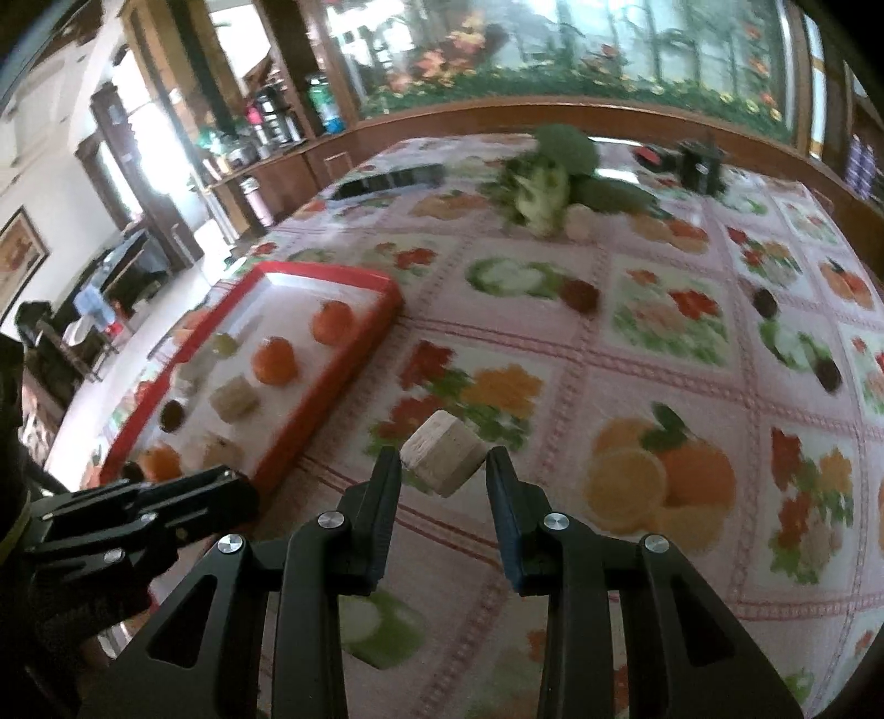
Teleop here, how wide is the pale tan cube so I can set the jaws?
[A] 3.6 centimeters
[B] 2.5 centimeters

B

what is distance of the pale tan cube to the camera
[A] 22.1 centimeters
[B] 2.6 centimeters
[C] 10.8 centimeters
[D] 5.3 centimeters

C

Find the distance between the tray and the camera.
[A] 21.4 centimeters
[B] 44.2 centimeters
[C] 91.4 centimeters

A

